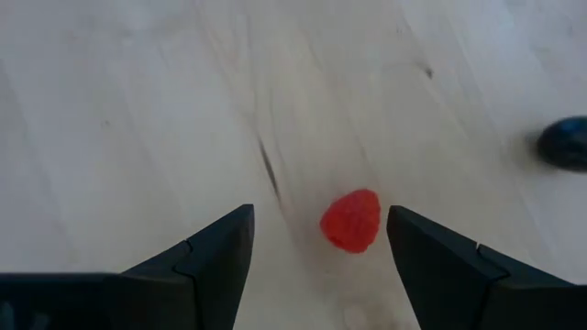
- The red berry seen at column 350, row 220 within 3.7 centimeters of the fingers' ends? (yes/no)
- yes
